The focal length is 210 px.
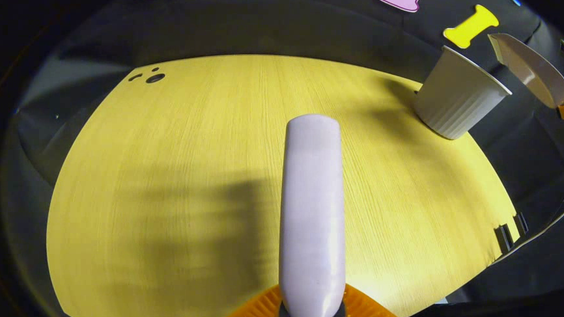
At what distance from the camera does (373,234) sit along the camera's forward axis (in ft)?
0.752

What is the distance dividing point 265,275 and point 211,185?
0.444 ft

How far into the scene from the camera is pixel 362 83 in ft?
1.590

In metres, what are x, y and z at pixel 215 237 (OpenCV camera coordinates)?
(-0.076, 0.096, 0.206)

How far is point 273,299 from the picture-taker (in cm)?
9.8

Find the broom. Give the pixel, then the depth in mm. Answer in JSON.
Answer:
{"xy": [311, 212], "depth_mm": 109}

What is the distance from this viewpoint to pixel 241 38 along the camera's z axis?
47.5 centimetres

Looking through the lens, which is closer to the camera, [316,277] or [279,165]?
[316,277]

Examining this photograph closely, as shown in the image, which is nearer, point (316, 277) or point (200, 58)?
point (316, 277)

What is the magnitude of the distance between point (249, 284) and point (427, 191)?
0.317m

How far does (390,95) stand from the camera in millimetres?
477

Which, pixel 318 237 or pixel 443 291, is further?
pixel 443 291

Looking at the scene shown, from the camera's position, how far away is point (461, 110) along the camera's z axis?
1.069ft

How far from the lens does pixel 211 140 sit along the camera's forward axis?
0.959 feet

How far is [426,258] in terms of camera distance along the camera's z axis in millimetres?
209

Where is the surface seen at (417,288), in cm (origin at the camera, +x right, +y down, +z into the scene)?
(17.6, 19.0, 17.9)

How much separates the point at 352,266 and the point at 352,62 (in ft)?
2.055

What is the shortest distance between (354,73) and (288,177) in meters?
0.531
